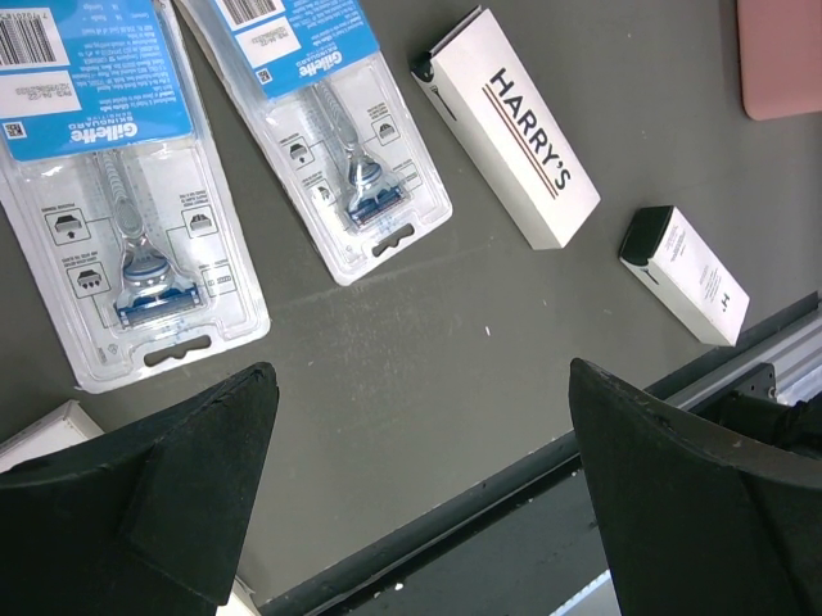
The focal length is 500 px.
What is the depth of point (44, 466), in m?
0.074
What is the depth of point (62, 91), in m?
0.232
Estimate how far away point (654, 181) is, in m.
0.473
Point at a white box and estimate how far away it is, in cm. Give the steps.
Pixel: (472, 76)
Edges: (447, 35), (576, 230)
Size in pixels = √((576 - 447)² + (230 - 35)²) = 234 px
Actual size ≈ 16.6 cm
Depth = focal length · actual size / size in pixels = 500 · 16.6 / 234 = 35.5 cm
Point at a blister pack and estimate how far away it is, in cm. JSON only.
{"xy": [116, 195], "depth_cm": 25.1}
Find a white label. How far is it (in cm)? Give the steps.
Pixel: (30, 95)
Edges: (37, 73), (40, 114)
Size in pixels = √((40 - 37)² + (114 - 73)²) = 41 px
Actual size ≈ 1.8 cm
Depth = focal length · actual size / size in pixels = 500 · 1.8 / 41 = 22.0 cm
